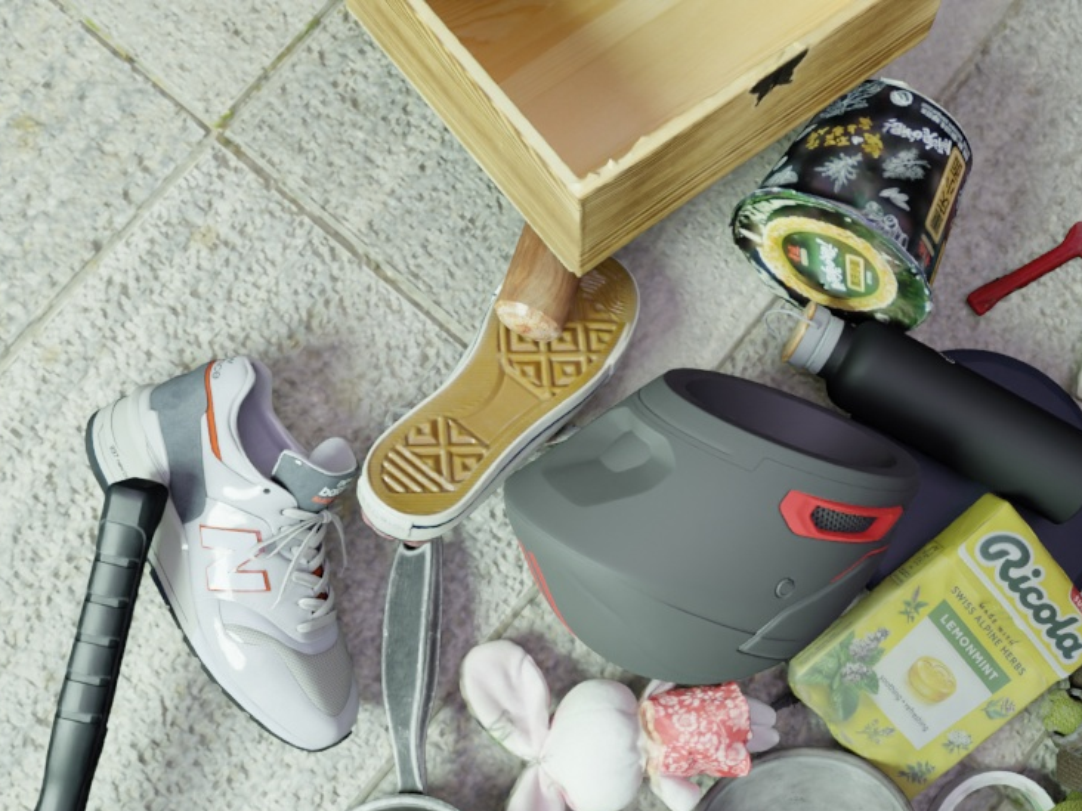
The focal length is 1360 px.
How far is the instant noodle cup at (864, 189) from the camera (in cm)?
85.5
